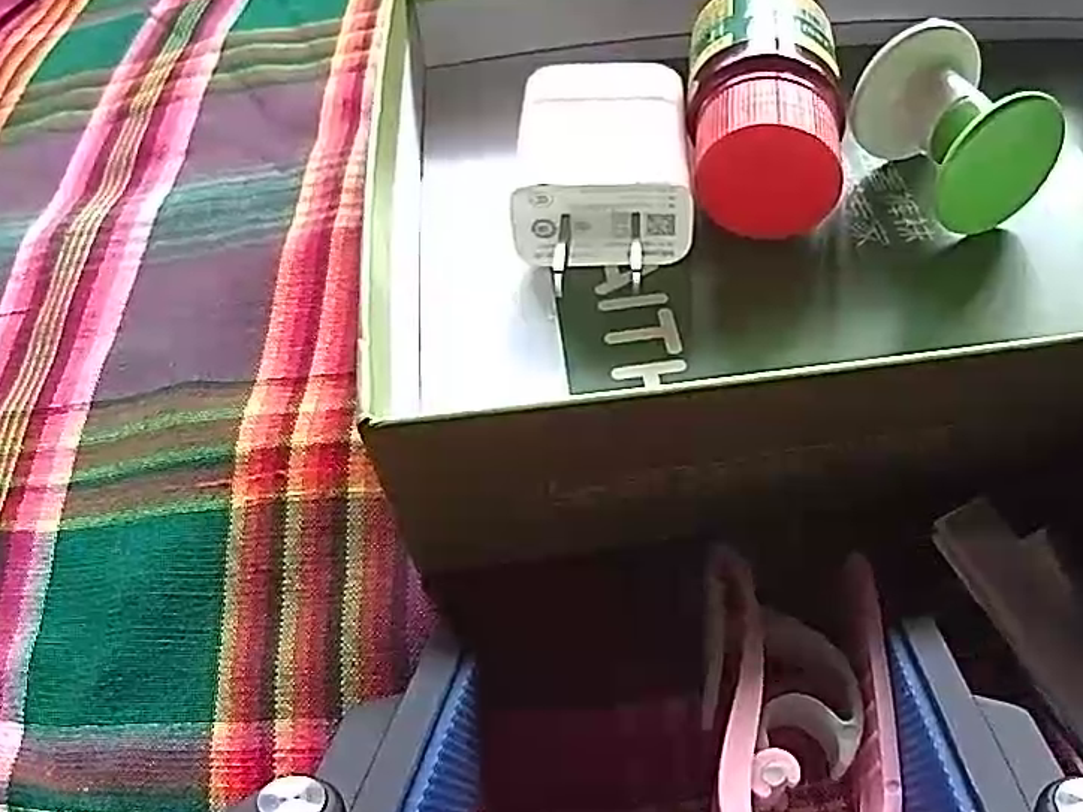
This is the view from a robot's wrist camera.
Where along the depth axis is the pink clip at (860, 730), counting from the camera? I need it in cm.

Its depth is about 11.8 cm.

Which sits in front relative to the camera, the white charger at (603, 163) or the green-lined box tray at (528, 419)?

The green-lined box tray, I think.

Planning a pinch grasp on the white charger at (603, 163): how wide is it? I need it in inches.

Probably around 1.2 in.

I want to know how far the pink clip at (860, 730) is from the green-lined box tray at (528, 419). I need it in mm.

Around 61 mm, point to point.

